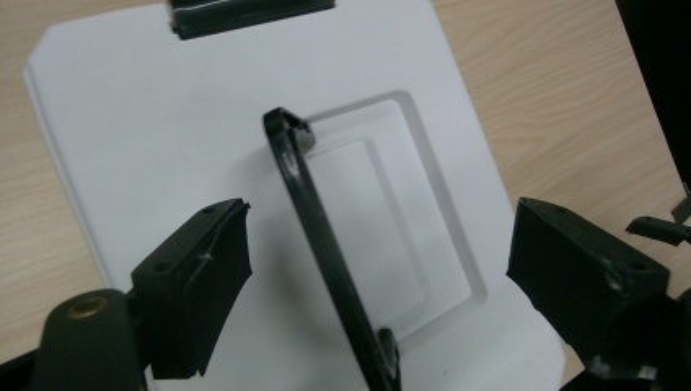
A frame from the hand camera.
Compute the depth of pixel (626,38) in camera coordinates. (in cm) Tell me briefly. The distance between the lens and pixel (626,38) is 44 cm.
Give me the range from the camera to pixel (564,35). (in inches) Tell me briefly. The camera is separated from pixel (564,35) by 16 in.
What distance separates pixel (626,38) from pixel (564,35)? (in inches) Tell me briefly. Measured point to point, pixel (626,38) and pixel (564,35) are 4 in apart.
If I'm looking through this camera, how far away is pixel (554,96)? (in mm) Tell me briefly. The z-distance from the camera to pixel (554,96) is 391 mm.
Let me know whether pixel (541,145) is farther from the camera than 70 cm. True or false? False.
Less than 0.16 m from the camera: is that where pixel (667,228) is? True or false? False.
